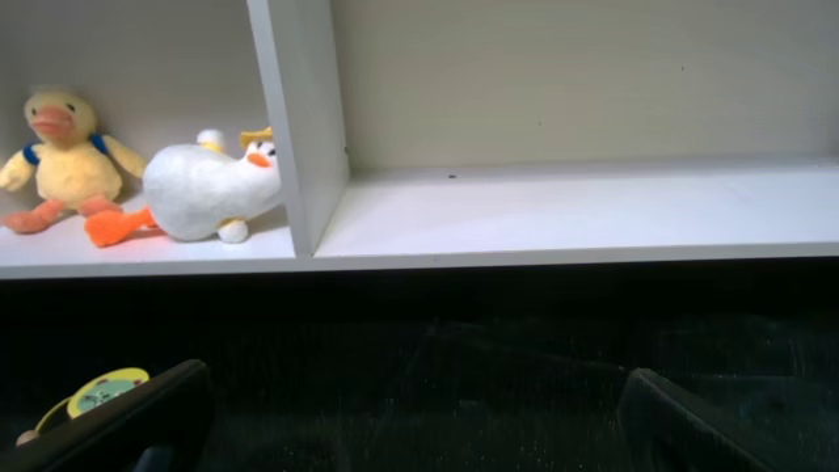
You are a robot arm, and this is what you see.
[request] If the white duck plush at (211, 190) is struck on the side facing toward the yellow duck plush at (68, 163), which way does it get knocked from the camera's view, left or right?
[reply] right
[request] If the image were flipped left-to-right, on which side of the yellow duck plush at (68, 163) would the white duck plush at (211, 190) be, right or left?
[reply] left
